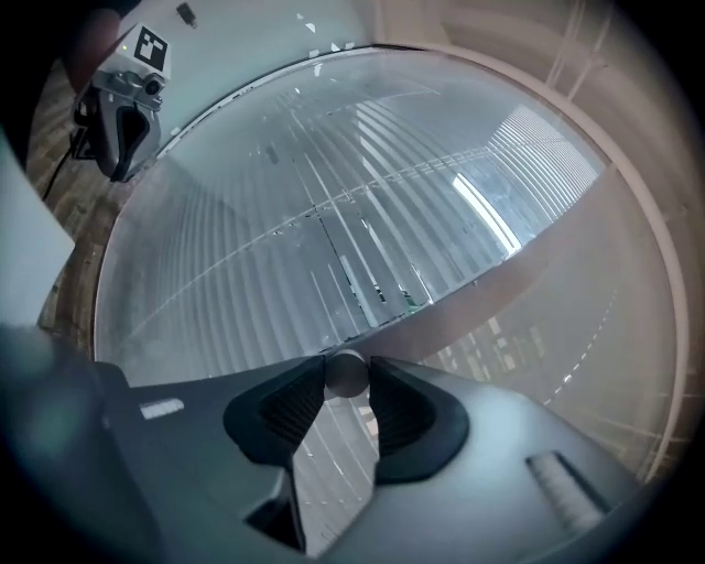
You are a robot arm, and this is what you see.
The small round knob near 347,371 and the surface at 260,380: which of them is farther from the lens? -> small round knob near 347,371
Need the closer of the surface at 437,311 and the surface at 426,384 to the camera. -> surface at 426,384
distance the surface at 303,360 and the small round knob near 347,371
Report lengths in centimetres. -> 3.2
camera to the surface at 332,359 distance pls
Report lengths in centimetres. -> 10.5
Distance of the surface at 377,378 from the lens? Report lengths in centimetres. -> 9.3
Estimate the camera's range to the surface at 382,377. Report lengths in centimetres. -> 8.5
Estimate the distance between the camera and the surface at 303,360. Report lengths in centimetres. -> 9.3
